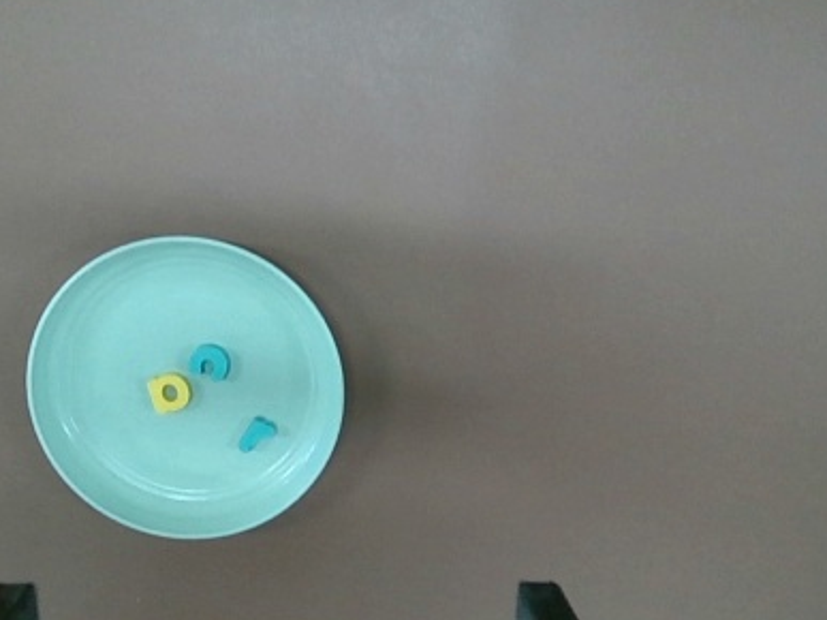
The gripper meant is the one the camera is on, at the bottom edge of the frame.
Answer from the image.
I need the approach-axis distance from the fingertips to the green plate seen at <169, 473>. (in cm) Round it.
~37 cm
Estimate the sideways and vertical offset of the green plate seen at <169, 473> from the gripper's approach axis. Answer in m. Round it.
left: 0.10 m, down: 0.09 m
